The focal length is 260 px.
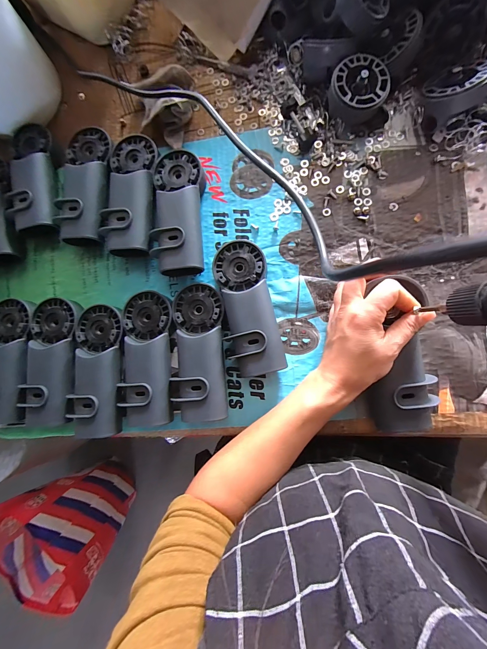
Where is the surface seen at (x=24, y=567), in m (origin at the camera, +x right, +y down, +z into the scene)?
(-0.662, 0.732, 0.792)

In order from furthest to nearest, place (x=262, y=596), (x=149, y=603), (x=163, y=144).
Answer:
(x=163, y=144)
(x=149, y=603)
(x=262, y=596)

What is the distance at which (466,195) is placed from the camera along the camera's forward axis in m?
0.313

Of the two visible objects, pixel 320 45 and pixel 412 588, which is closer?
pixel 412 588

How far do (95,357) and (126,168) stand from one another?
0.826 feet

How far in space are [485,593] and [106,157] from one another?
0.539 metres

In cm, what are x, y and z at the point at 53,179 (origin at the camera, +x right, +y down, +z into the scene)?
(-26.4, -20.1, 36.3)

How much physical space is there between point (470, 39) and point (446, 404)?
411 mm

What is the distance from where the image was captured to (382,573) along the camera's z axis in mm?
132

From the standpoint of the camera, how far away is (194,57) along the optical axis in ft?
1.203

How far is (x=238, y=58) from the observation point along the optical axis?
0.365 metres

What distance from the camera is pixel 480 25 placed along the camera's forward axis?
0.941 ft

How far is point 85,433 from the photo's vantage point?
0.309m

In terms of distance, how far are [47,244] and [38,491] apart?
3.156ft

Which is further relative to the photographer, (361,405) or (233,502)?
(361,405)

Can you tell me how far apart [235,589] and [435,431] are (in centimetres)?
26.8

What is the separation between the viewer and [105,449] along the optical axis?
3.927ft

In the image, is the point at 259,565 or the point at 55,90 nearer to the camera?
the point at 259,565

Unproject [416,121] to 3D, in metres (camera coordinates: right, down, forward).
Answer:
(0.213, -0.250, 0.323)

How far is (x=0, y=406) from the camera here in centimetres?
32.9

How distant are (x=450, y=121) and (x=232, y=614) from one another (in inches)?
19.74

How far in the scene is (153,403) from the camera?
0.983 feet

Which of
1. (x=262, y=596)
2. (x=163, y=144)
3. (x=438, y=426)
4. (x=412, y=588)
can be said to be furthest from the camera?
(x=163, y=144)
